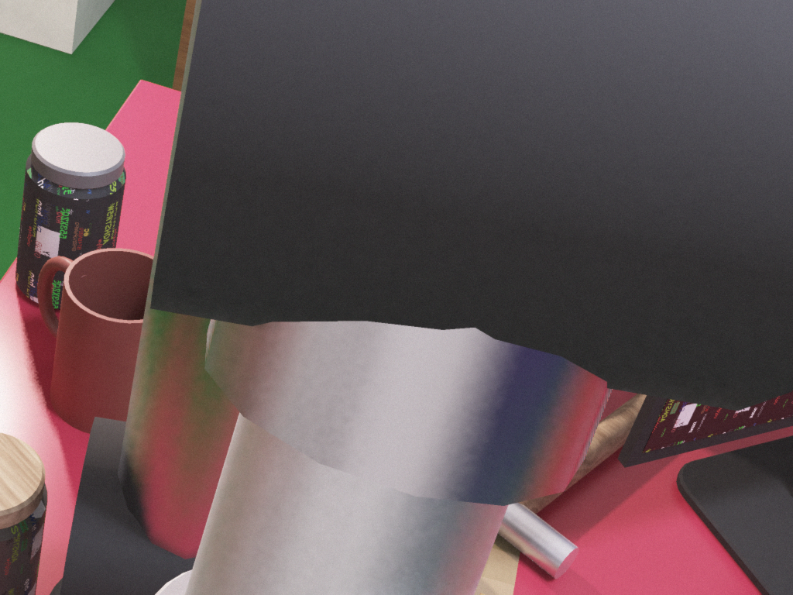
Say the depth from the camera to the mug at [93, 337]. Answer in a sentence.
The z-distance from the camera to the mug at [93, 337] is 38.5 in.
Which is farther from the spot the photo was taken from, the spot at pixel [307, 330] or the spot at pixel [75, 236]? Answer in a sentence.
Comparing how far the spot at pixel [307, 330] and the spot at pixel [75, 236] are from the camera, the farther is the spot at pixel [75, 236].
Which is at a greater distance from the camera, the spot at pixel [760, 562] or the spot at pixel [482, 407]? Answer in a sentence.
Of the spot at pixel [760, 562] and the spot at pixel [482, 407], the camera is farther from the spot at pixel [760, 562].
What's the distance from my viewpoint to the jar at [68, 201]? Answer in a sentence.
The distance between the lens and the jar at [68, 201] is 41.5 in.
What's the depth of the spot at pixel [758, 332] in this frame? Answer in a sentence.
Along the camera's viewing axis, the spot at pixel [758, 332] is 10.3 in out.
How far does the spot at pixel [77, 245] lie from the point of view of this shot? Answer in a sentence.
The spot at pixel [77, 245] appears at a camera distance of 42.5 in.
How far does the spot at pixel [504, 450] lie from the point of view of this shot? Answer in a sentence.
The camera sees the spot at pixel [504, 450] at a depth of 11.0 in.
